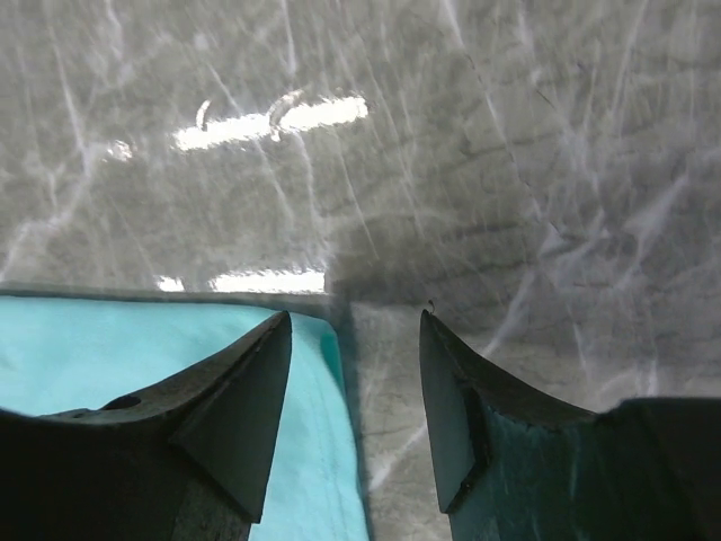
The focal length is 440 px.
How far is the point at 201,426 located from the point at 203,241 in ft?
0.369

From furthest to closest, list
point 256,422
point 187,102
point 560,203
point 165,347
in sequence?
1. point 165,347
2. point 187,102
3. point 560,203
4. point 256,422

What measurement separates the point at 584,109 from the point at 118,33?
0.150m

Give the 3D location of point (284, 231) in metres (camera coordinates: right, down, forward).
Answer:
(-0.030, -0.013, 0.159)

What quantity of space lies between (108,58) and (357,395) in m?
0.153

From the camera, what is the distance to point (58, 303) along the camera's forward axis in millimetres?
212

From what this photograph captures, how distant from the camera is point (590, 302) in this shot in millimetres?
135

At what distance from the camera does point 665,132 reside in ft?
0.369

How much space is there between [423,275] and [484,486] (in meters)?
0.087

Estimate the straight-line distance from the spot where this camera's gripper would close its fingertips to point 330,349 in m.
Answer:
0.027

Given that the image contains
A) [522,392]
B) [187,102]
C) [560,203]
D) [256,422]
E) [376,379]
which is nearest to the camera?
[522,392]

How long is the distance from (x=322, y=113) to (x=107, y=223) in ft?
0.359

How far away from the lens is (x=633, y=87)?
0.364 ft

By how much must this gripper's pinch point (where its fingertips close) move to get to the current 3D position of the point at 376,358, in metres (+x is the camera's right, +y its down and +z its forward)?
(0.008, 0.016, 0.018)

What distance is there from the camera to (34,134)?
0.178 m

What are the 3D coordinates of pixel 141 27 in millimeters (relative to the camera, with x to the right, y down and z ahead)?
(-76, -80, 146)

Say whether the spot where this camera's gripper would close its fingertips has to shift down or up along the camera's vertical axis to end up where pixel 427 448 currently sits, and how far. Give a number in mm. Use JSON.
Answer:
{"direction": "down", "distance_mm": 53}

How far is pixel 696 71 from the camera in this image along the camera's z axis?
0.106 m

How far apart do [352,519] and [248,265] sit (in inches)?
5.13

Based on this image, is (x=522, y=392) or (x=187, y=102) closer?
(x=522, y=392)

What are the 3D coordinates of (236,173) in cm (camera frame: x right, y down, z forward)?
(-4.7, -3.4, 15.6)

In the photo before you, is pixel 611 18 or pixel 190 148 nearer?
pixel 611 18

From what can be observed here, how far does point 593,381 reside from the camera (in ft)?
0.473

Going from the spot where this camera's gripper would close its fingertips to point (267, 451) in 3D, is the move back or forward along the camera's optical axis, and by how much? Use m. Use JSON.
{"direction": "back", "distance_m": 0.033}

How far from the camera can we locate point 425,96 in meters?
0.127

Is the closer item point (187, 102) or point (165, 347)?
point (187, 102)

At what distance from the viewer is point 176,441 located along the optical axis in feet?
0.206
